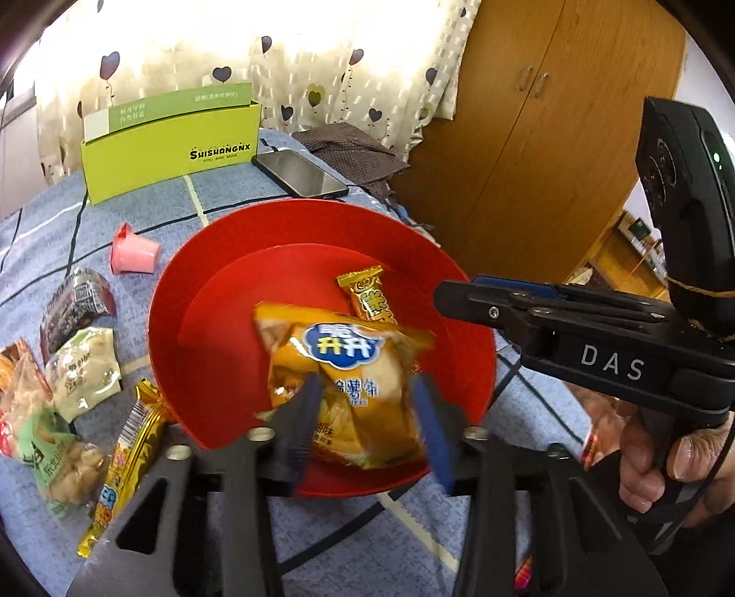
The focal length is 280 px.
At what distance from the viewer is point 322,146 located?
0.572 metres

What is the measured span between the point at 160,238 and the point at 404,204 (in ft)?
3.281

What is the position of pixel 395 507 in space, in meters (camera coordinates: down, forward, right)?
(0.119, 0.138, 0.018)

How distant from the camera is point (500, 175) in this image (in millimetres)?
750

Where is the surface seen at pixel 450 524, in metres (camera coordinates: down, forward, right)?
(0.137, 0.134, 0.054)

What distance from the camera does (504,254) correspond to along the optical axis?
85.4 centimetres

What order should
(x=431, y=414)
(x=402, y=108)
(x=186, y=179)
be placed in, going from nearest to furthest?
1. (x=431, y=414)
2. (x=186, y=179)
3. (x=402, y=108)

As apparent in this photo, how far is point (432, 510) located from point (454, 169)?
0.984 m

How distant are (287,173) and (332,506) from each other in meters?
0.376

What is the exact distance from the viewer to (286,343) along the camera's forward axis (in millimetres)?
136

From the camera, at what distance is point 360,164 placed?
59.7cm

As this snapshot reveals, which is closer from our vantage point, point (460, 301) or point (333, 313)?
point (460, 301)

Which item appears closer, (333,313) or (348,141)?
(333,313)

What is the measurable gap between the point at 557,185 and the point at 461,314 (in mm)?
799

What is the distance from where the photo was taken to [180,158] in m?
0.287

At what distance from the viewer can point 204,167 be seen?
325 millimetres

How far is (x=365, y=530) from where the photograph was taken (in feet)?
0.410

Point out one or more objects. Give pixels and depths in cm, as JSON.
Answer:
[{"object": "blue checked worktop", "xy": [321, 524], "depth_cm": 12.2}, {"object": "pink cup", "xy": [136, 250], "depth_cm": 17.6}, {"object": "yellow chip bag", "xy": [348, 381], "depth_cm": 12.2}, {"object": "wooden wardrobe", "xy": [528, 137], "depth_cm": 62.5}, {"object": "dark phone", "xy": [299, 173], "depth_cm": 35.1}, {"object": "green box", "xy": [169, 147], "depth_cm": 26.2}]
